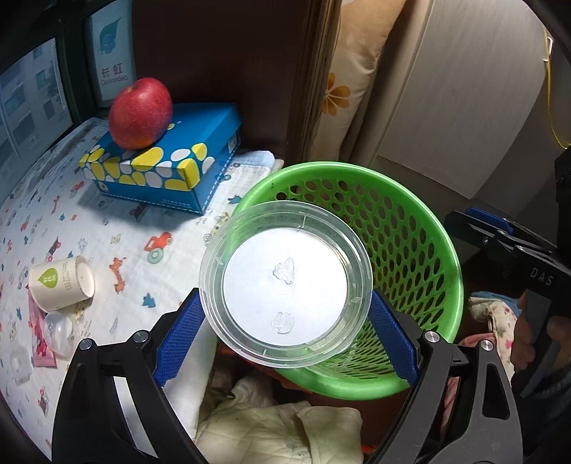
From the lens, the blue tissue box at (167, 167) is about 19.5 cm away.
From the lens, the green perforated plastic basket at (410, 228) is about 27.4 cm away.
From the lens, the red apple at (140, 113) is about 17.3 cm away.
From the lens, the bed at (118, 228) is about 24.7 cm away.
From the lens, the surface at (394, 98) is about 42.1 cm away.
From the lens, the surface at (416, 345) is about 6.4 cm away.
